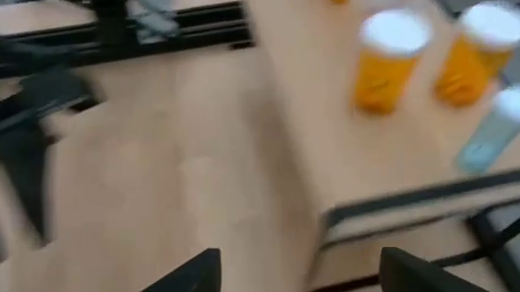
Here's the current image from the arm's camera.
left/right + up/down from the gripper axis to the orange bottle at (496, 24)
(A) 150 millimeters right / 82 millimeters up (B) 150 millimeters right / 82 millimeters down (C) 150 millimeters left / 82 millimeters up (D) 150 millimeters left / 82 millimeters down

A

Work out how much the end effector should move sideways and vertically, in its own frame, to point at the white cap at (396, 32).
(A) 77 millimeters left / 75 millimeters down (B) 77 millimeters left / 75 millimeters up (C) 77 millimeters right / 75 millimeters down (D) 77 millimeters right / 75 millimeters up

D

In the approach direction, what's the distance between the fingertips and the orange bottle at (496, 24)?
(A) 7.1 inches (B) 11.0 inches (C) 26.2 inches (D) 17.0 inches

A

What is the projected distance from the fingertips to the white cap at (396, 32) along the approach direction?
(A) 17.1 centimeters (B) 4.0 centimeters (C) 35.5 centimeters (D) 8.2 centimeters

A

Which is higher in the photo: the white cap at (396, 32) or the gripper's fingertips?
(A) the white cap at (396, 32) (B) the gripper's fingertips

A

